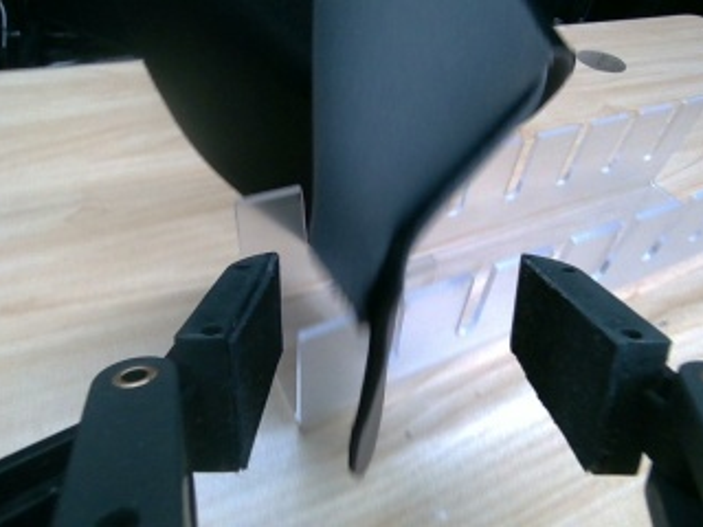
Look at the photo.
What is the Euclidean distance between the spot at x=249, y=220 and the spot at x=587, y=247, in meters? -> roughly 0.139m
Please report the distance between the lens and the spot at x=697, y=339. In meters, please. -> roughly 0.243m
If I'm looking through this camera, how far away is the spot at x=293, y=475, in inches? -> roughly 7.1in
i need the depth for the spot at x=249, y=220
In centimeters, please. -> roughly 19.0cm
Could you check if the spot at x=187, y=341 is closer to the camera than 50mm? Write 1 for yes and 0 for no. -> 0
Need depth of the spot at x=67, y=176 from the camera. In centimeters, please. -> roughly 28.1cm
